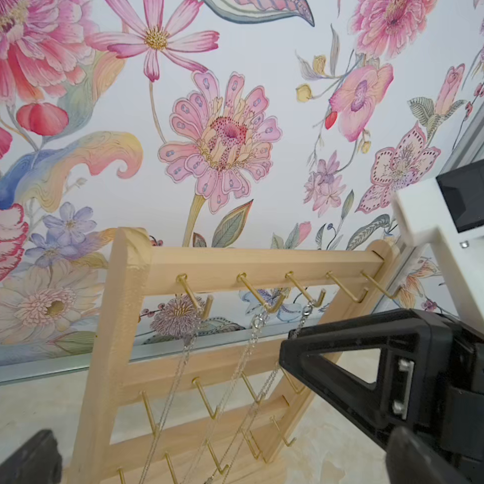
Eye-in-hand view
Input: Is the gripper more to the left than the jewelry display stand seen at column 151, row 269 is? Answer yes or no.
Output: No
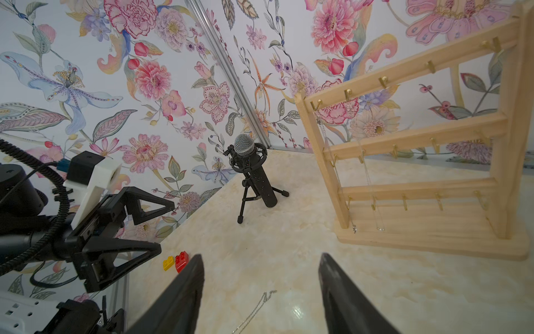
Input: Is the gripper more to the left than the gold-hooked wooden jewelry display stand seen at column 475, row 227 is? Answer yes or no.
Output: Yes
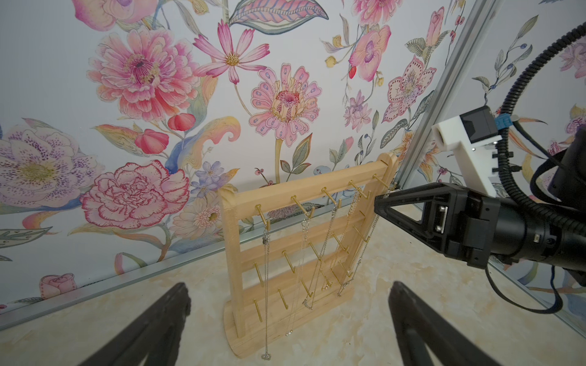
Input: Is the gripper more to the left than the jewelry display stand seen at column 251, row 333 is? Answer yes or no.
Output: No
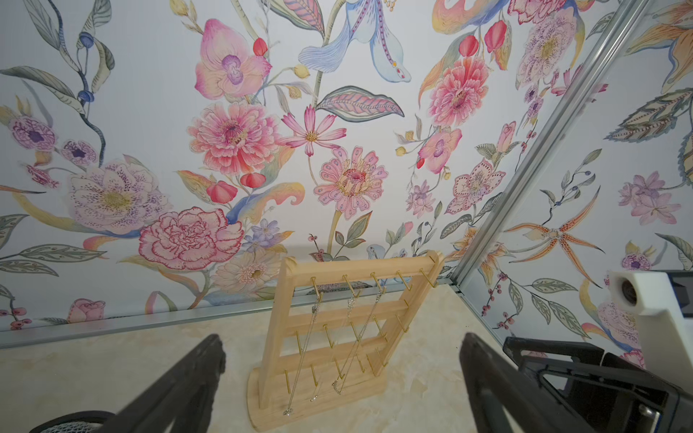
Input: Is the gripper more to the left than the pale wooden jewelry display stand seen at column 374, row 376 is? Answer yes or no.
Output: Yes
